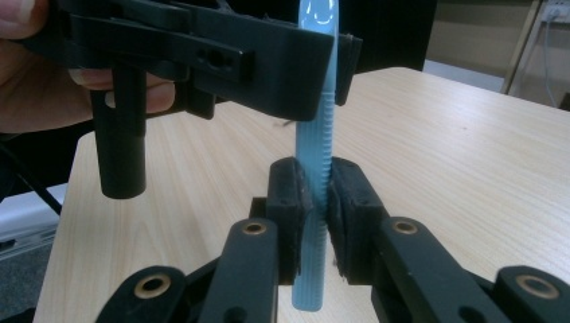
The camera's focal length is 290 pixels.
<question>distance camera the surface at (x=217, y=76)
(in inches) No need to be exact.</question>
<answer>3 in.</answer>
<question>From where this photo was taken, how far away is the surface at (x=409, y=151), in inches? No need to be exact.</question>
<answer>Its depth is about 13 in.</answer>
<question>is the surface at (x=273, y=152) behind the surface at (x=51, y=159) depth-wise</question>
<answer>No.</answer>
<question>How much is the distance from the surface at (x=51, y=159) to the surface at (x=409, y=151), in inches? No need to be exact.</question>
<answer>I'd say 48 in.</answer>
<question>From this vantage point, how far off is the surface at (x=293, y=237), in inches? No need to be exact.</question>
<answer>That's 3 in.</answer>
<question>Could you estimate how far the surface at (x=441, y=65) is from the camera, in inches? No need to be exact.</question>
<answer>Close to 65 in.</answer>
